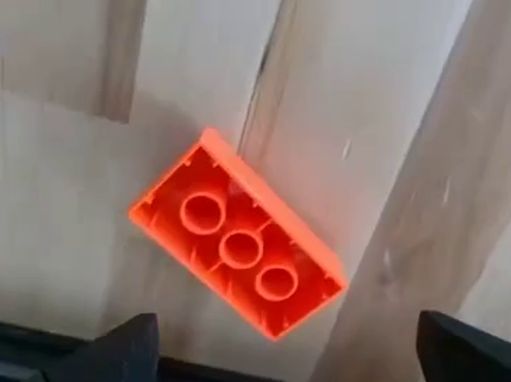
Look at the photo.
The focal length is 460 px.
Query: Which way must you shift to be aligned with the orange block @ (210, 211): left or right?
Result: left
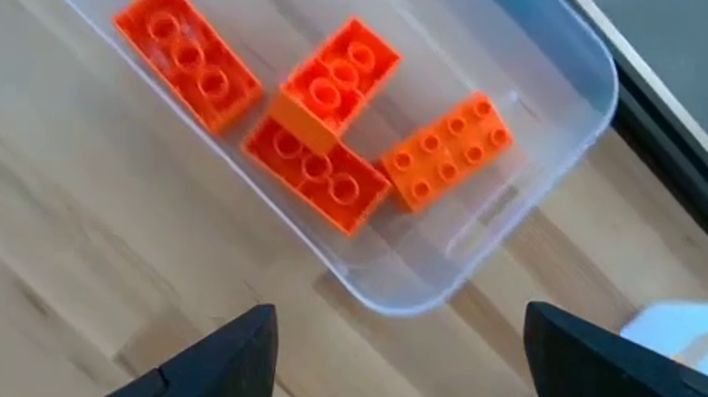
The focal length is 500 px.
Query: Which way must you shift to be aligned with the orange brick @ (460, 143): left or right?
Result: right
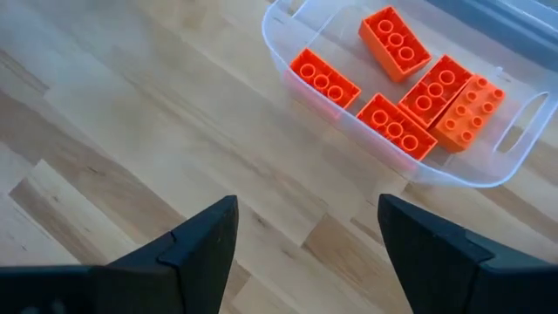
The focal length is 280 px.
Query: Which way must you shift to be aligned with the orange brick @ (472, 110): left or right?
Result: right
